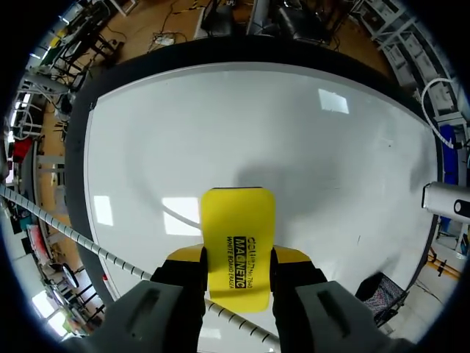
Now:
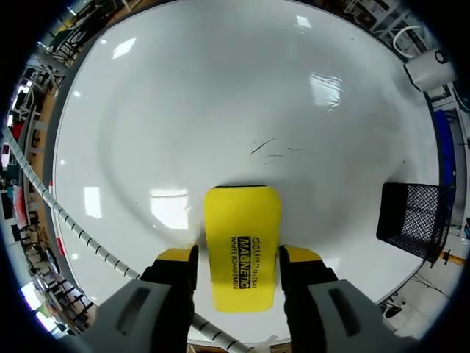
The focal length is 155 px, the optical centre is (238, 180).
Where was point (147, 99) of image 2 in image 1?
hidden
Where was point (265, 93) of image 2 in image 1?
hidden
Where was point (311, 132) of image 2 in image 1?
hidden
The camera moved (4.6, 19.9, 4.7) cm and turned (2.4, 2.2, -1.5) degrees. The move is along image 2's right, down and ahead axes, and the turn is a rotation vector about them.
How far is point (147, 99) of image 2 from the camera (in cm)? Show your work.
Same point in image 1: hidden, so can't triangulate
Depth ≈ 11.9 cm
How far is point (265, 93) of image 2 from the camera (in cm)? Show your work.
Same point in image 1: hidden, so can't triangulate
Depth ≈ 12.1 cm
